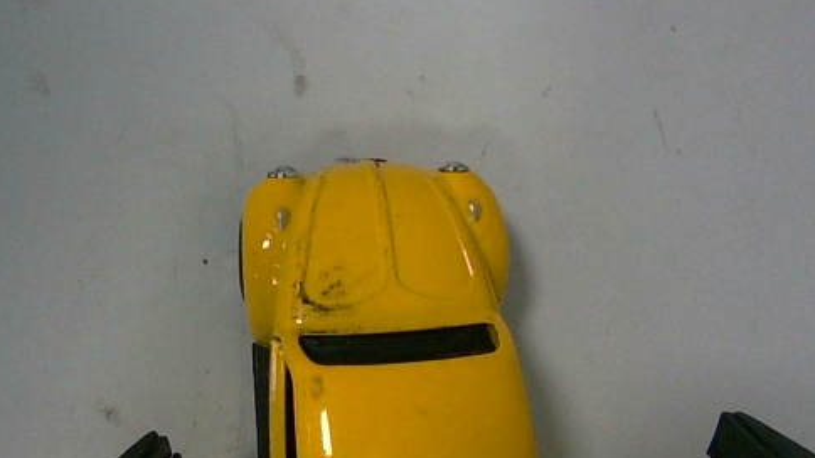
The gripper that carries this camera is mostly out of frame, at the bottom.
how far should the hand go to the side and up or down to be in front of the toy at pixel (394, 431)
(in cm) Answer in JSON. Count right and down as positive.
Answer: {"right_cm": -0.3, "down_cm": -0.4}
